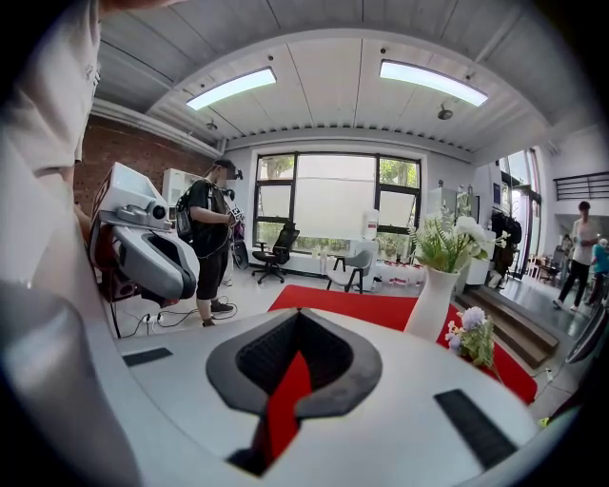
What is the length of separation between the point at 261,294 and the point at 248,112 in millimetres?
3005

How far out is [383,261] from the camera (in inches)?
96.81

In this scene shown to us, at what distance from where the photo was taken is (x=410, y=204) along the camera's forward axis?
2.542 meters

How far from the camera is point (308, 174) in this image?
295.4 cm

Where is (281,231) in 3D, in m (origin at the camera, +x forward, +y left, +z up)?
(3.013, 0.424, 0.179)

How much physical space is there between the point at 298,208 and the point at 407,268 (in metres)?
2.448

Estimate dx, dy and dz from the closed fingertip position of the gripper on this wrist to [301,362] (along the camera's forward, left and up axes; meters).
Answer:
(0.170, -0.007, -0.234)

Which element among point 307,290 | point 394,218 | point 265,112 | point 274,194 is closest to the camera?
point 307,290

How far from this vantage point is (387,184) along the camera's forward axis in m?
2.589

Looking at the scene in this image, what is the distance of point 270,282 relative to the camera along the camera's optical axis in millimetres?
2428

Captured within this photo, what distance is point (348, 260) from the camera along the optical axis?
1968 mm

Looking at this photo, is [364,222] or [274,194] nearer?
[364,222]

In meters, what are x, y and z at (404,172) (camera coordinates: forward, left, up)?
(2.464, -2.158, 1.407)

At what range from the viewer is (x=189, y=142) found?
2019 mm

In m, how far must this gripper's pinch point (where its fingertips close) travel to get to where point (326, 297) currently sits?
0.531

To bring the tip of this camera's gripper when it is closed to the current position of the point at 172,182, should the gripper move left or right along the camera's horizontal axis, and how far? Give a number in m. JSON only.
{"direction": "left", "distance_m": 2.289}

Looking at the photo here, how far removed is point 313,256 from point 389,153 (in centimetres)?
263.2

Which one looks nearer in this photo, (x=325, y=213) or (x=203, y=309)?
(x=203, y=309)

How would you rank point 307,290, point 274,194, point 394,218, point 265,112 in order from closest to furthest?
point 307,290 → point 265,112 → point 394,218 → point 274,194

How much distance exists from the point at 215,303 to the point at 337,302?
5.163 ft

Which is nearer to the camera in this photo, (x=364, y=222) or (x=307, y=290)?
(x=307, y=290)

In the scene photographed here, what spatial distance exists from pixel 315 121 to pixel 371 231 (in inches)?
85.88

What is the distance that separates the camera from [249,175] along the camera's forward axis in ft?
9.623

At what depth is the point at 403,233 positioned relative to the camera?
2661 mm

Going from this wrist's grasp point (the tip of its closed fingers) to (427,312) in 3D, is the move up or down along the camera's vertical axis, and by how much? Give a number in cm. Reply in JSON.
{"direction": "down", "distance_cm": 10.5}

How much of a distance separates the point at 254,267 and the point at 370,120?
365.3 centimetres

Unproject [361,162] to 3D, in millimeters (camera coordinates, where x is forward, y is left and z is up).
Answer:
(2660, -1244, 1622)
